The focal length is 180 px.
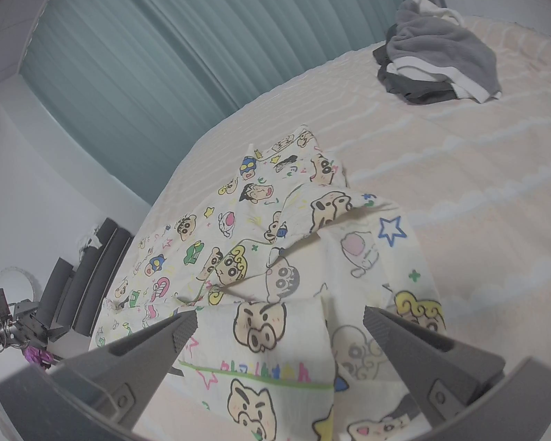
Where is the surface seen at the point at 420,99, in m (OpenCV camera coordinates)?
(0.229, -0.191, 0.200)

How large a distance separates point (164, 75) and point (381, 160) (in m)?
1.674

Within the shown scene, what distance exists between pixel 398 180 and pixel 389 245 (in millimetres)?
79

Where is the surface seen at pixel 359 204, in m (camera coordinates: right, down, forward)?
(0.070, -0.013, 0.140)

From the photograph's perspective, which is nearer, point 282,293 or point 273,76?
point 282,293

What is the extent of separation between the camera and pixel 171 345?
6.3 centimetres

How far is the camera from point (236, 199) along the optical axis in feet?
1.002

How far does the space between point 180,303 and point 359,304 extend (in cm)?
19.2

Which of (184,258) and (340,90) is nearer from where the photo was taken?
(184,258)

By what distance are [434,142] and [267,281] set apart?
248 mm

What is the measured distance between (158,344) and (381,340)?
0.326 feet

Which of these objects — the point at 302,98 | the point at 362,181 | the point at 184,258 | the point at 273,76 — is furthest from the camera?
the point at 273,76

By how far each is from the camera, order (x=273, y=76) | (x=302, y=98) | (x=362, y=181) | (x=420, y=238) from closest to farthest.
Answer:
1. (x=420, y=238)
2. (x=362, y=181)
3. (x=302, y=98)
4. (x=273, y=76)

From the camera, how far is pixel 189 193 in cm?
50.1

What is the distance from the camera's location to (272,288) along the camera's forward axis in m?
0.169

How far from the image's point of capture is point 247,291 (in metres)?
0.181

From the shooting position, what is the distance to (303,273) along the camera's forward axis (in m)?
0.162

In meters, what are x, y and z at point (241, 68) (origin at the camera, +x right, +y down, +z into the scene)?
(-0.248, -1.101, 1.051)

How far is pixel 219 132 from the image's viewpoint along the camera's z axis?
883mm

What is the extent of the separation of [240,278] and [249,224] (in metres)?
0.072

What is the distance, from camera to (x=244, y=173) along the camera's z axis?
0.325 metres

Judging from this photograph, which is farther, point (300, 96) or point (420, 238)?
point (300, 96)

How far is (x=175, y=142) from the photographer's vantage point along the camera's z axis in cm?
149.1
